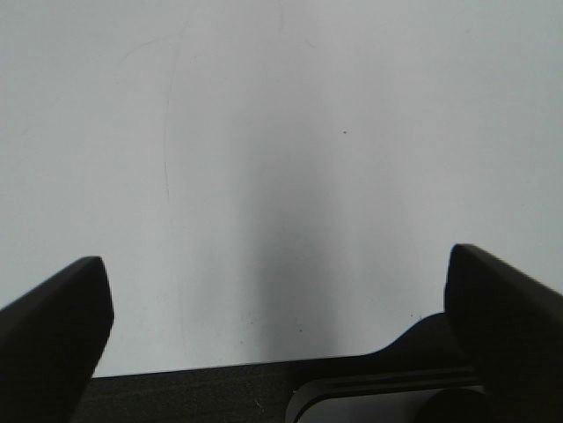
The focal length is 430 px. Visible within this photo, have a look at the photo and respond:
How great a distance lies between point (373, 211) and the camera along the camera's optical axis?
12.31 inches

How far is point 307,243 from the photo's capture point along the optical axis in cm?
30.5

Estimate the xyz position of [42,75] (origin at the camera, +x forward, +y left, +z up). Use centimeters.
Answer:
(31.7, 17.1, 8.4)

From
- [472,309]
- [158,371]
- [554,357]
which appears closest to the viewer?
[554,357]

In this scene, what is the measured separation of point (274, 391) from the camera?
93.5 centimetres

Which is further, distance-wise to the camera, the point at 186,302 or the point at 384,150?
the point at 384,150

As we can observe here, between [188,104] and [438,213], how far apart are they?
0.651ft

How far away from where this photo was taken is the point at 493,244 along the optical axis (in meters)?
0.313

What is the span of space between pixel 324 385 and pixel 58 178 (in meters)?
0.637

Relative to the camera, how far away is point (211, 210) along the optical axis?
0.306m

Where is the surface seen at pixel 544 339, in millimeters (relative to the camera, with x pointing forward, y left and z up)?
(83, -50, -28)

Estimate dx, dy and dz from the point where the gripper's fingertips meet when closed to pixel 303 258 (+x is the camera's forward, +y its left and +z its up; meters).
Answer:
(0.183, -0.017, -0.015)

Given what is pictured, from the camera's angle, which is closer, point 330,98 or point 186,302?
point 186,302

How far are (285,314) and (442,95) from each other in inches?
7.87

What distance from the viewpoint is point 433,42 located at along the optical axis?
338mm

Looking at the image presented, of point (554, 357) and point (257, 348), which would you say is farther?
point (257, 348)

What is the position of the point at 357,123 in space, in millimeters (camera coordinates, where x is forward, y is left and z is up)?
(324, -58, 51)

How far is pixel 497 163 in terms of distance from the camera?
0.324 metres

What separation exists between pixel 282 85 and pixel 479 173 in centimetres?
15.9

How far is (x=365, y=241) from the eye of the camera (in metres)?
0.308

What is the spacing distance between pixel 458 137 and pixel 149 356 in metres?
0.267

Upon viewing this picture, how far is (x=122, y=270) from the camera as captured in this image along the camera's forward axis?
295 millimetres

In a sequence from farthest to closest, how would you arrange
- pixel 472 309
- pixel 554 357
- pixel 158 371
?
pixel 158 371 → pixel 472 309 → pixel 554 357

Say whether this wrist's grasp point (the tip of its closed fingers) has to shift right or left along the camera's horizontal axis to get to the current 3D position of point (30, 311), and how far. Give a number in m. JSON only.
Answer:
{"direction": "left", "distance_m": 0.050}

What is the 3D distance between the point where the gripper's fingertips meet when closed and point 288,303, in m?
0.182

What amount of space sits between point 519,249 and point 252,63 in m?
0.236

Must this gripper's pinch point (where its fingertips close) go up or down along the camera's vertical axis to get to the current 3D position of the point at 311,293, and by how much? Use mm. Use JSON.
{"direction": "down", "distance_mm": 38}
